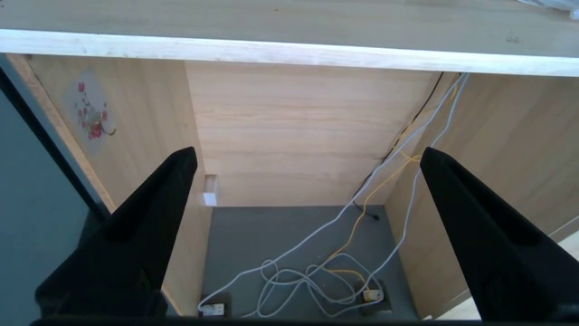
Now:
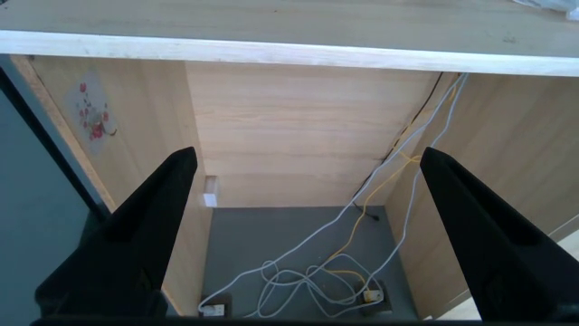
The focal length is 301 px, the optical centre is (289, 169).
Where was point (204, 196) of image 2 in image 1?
[204, 195]
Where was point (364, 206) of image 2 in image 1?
[364, 206]
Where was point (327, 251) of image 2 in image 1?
[326, 250]
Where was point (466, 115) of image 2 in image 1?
[467, 115]
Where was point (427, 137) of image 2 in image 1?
[427, 136]
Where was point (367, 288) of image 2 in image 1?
[367, 287]
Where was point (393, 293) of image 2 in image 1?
[392, 293]
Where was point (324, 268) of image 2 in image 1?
[324, 267]
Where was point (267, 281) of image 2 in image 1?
[267, 280]
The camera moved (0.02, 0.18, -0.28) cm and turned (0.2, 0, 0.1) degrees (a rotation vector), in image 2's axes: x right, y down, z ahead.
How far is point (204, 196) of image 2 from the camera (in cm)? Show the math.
Match in image 1: (204, 195)
Lens distortion: small
Corrected for the turn = (204, 195) rotated by (-0.2, 0, -0.1) degrees = (204, 196)
Disparity in x = 204 - 204 = 0 px, too small to triangulate
Depth ≈ 112.7 cm
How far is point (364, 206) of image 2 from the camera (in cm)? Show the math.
Match in image 1: (364, 206)
Lens distortion: small
Corrected for the turn = (364, 206) rotated by (-0.2, 0, -0.1) degrees = (364, 207)
Disparity in y = 207 - 206 = 1 px, too small to triangulate
Depth ≈ 141.4 cm
